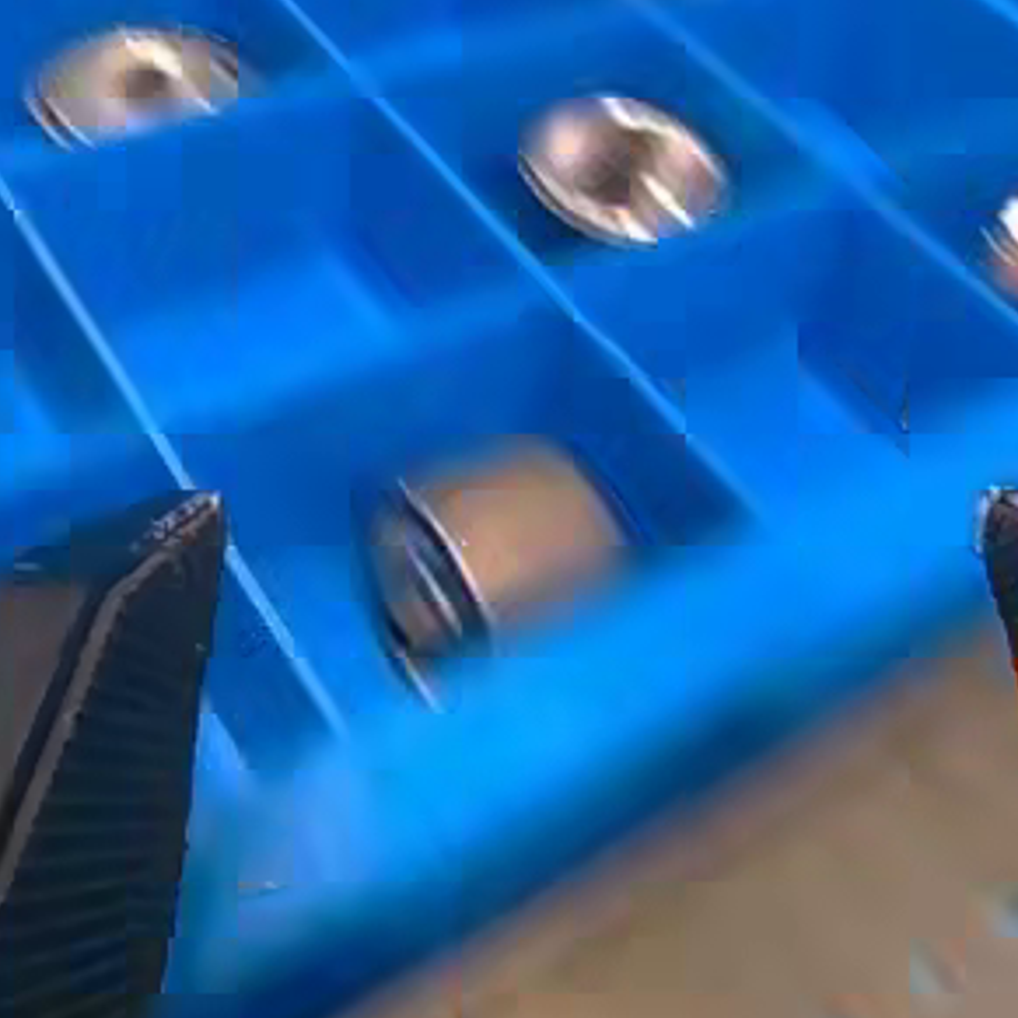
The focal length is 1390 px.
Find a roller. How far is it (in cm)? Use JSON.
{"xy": [498, 533], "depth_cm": 17.1}
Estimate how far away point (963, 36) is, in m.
0.24
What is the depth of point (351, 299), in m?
0.22
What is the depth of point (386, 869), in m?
0.12
